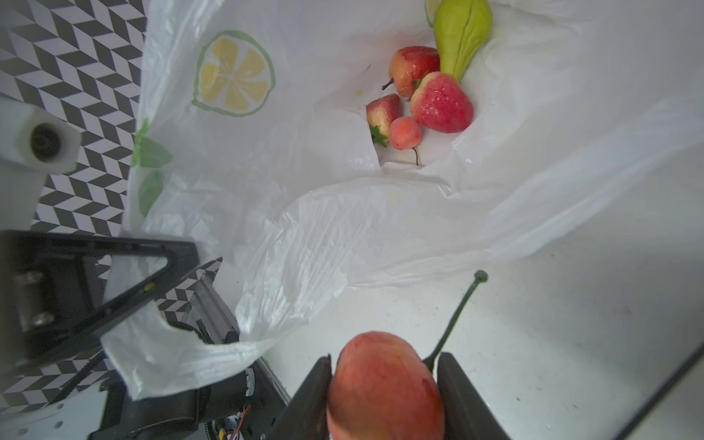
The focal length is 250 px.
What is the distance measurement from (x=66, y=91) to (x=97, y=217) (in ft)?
0.647

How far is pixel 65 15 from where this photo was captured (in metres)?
0.367

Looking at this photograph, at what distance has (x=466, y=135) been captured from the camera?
26.4cm

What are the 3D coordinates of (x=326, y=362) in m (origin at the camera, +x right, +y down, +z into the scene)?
(-0.012, 0.048, 0.088)

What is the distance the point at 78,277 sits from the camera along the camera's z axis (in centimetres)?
14.8

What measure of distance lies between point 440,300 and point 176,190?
0.748ft

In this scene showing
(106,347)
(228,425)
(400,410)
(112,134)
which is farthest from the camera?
(112,134)

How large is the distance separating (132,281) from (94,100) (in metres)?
0.450

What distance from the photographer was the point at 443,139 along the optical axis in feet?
0.916

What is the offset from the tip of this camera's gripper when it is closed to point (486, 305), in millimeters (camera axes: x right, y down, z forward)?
(109, 18, 115)

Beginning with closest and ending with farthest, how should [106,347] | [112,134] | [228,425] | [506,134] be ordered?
1. [106,347]
2. [506,134]
3. [228,425]
4. [112,134]

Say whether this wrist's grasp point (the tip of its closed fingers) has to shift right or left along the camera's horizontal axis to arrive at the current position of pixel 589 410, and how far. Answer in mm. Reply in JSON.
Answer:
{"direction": "right", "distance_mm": 152}

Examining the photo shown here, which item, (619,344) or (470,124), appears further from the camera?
(470,124)

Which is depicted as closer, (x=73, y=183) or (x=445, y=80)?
(x=445, y=80)

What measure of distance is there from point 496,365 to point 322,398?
6.96 inches

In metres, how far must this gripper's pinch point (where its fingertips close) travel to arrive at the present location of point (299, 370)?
0.243

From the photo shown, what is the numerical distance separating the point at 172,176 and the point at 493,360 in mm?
267

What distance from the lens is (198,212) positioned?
17.2cm

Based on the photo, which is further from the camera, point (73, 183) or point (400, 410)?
point (73, 183)

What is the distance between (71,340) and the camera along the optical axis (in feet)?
0.451

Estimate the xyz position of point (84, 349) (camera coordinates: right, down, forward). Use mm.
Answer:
(-161, 71, 144)

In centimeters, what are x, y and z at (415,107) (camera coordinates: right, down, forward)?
(6.2, -11.4, 26.8)

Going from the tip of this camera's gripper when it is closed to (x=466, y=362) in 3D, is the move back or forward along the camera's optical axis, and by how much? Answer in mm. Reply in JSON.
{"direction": "forward", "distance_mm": 111}

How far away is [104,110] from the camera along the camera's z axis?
422 mm

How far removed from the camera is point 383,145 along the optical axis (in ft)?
1.050

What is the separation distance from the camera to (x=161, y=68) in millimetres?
123

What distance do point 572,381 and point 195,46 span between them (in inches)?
11.82
